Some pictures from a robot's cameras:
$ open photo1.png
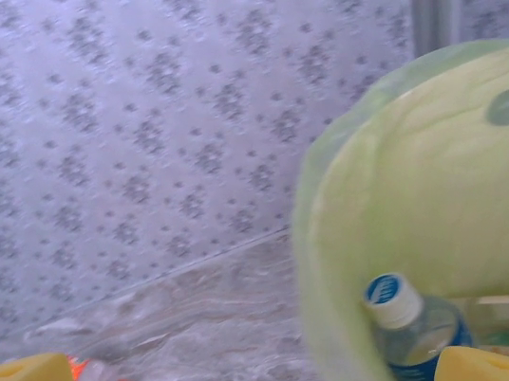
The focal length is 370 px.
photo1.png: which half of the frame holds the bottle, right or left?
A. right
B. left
A.
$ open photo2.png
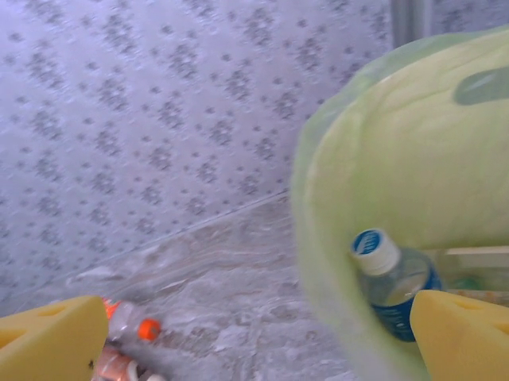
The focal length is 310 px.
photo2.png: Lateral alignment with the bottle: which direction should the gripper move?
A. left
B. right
B.
